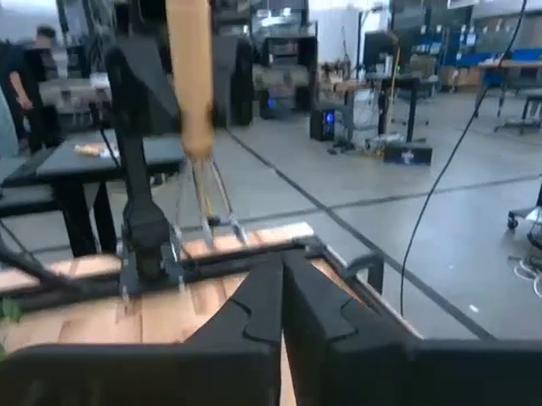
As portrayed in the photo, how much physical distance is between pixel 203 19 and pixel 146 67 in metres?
0.07

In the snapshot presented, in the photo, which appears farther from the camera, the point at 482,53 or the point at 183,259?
the point at 482,53

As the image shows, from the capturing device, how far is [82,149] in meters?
1.18

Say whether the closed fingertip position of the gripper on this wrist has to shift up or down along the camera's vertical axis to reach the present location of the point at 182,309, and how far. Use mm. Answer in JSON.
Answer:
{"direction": "down", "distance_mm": 174}

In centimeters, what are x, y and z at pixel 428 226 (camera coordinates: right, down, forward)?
(122.2, 18.1, 292.6)

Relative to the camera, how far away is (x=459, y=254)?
2522mm

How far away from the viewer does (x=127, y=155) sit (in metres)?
0.61

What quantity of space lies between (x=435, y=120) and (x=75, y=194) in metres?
6.01

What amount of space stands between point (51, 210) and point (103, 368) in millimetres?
1204

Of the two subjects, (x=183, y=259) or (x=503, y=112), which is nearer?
(x=183, y=259)

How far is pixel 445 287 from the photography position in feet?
7.18

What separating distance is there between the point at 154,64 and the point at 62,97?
2.55 inches

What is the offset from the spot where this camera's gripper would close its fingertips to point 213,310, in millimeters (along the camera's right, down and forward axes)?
(-106, 174, 538)

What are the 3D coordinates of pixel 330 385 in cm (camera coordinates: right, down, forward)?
(1.0, 3.2, 6.4)

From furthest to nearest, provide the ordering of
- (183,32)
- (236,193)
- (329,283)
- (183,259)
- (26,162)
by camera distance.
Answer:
1. (236,193)
2. (26,162)
3. (183,259)
4. (183,32)
5. (329,283)

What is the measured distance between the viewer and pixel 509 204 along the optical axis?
3.26 m

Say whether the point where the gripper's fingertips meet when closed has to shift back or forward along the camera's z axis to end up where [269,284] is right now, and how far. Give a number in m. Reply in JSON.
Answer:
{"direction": "back", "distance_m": 0.029}

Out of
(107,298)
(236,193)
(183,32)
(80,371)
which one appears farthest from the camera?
(236,193)

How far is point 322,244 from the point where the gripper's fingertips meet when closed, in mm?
736

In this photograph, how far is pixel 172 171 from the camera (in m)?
1.12

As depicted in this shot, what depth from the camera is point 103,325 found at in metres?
0.61

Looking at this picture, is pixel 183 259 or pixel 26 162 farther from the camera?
pixel 26 162

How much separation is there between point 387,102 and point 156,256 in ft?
15.43

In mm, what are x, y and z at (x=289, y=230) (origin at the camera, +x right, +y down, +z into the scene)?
(45, 69, 921)

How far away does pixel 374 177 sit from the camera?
13.192ft

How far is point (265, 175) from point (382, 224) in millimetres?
1615

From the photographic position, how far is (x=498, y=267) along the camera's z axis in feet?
7.75
